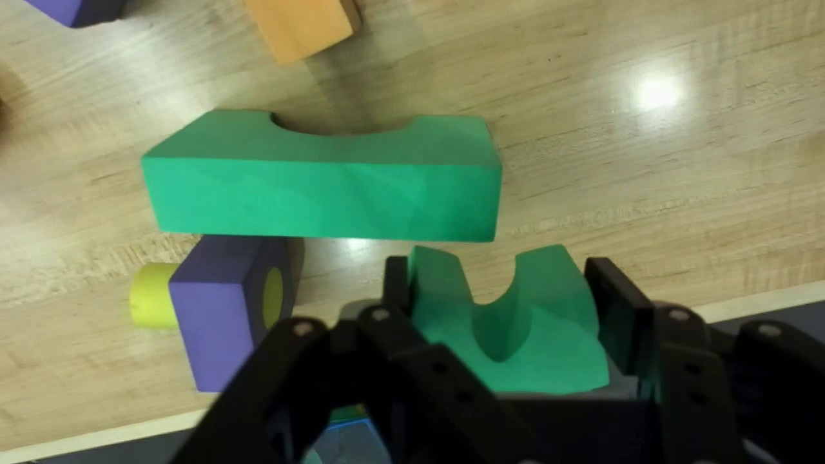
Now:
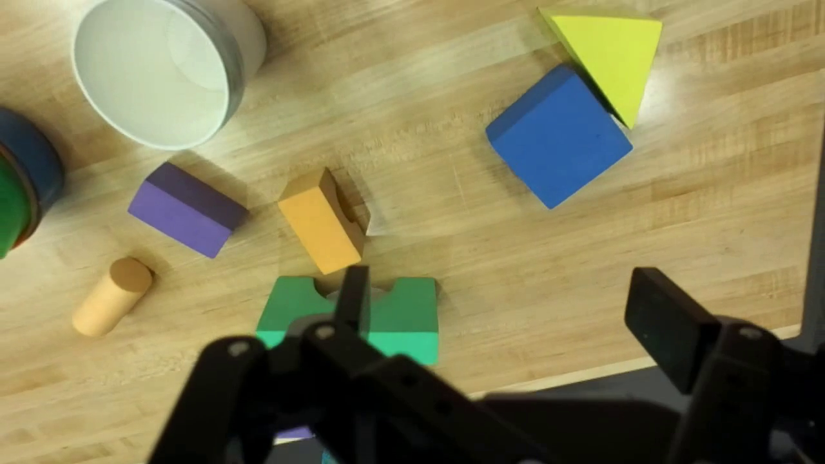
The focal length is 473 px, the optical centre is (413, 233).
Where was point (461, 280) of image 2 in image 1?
[529, 123]
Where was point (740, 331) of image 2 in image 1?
on the gripper
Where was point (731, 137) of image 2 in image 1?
out of view
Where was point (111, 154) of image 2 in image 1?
out of view
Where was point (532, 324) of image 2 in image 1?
[641, 215]
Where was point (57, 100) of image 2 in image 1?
out of view
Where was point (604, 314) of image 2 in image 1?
[768, 198]
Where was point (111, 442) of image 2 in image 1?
out of view
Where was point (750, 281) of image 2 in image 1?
out of view
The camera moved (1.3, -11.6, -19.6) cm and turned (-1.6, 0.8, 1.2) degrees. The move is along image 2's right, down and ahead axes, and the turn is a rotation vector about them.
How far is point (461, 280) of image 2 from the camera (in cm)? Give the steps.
In image 1: (529, 123)
Lens distortion: small
Without the rotation = (529, 123) rotated by (1.6, -0.8, -1.2) degrees = (520, 107)
Parallax in y = 107 - 280 = -173 px
Pixels from centre = 107 - 233 = -126 px
Depth = (focal length * move down - pixels from centre * move ahead) / parallax = (473 * (-11.6) - (-126) * (-19.6)) / (-173) = (-5486.8 - 2469.6) / (-173) = -7956.4 / (-173) = 46.0 cm
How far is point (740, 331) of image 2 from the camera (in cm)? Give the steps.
In image 1: it moves with the camera, so can't triangulate
Depth ~ 11.5 cm
